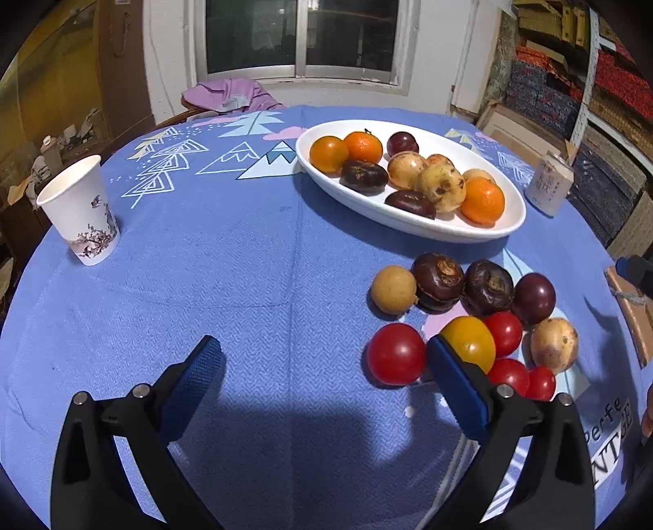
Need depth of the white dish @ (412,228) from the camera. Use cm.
16.5 centimeters

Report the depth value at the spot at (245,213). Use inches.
8.2 inches

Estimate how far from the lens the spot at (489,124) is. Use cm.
105.0 centimeters

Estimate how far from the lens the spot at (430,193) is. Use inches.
7.5 inches

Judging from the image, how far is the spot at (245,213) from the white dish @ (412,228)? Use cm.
13.8 centimeters

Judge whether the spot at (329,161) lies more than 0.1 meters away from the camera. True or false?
true

